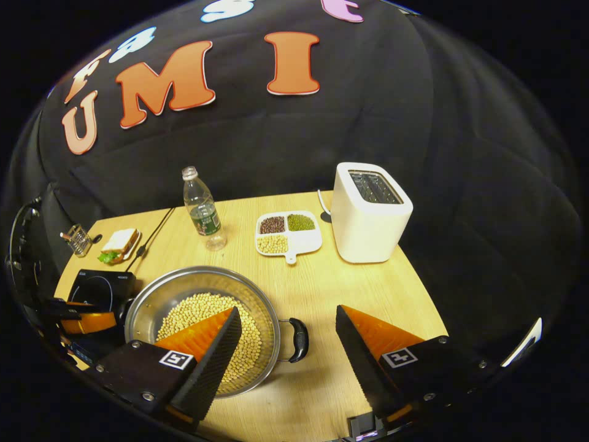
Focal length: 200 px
Which is at less depth: point x=250, y=298 or point x=198, y=134?
(A) point x=250, y=298
(B) point x=198, y=134

(A)

Would point x=435, y=245 be more than 1000 millimetres from the camera in this shot?
(A) No
(B) Yes

(A)

Is it the case that point x=386, y=228 lies farther from the camera than point x=215, y=171?
(A) Yes
(B) No

(B)

Let me know the depth of point x=361, y=92.
(A) 502 millimetres
(B) 864 millimetres

(A)

How far away does point x=384, y=212 sit from the point where this was shot?
(A) 196 millimetres
(B) 304 millimetres

(B)

